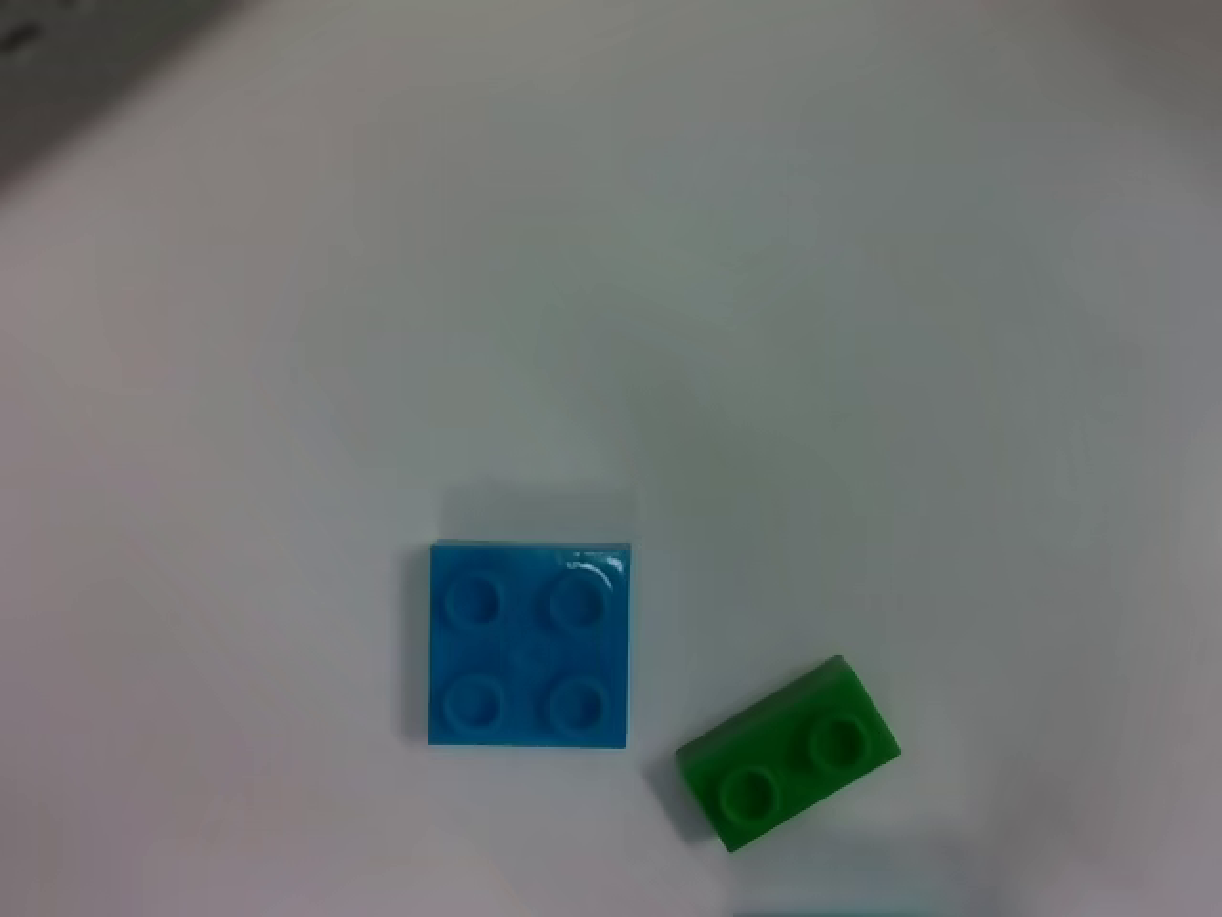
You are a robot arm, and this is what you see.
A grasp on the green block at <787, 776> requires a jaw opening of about 1.7 cm.
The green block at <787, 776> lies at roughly 17.9 cm from the camera.
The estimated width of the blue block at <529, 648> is 3.1 cm.
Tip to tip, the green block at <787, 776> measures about 3.1 cm.
